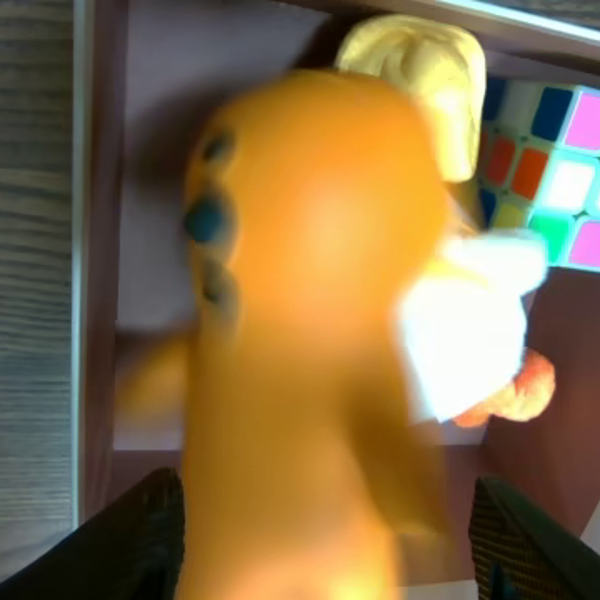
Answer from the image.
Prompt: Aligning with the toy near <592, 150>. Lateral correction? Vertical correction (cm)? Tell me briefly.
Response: Go 8.1 cm right and 4.1 cm up.

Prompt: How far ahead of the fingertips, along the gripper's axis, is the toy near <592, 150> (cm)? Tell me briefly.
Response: 9.9 cm.

